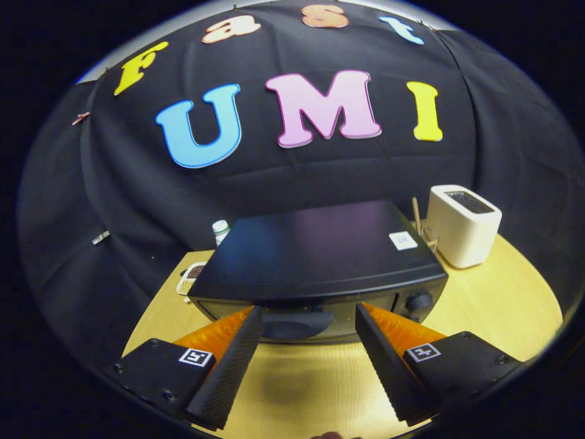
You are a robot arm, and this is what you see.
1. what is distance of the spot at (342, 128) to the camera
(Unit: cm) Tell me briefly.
Approximately 64.3 cm.
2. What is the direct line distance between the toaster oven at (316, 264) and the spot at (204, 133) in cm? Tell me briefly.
Approximately 69.7 cm.
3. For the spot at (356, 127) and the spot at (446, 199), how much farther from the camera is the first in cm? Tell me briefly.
by 26.8 cm
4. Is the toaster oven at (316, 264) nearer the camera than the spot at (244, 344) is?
Nope.
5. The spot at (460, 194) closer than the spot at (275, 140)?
Yep.
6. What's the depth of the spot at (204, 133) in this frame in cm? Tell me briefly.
Estimated at 63.5 cm.
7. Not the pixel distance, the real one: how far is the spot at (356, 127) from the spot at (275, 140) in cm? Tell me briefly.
Roughly 30.5 cm in a straight line.
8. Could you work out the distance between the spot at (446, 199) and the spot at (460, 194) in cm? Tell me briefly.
Just about 8.3 cm.
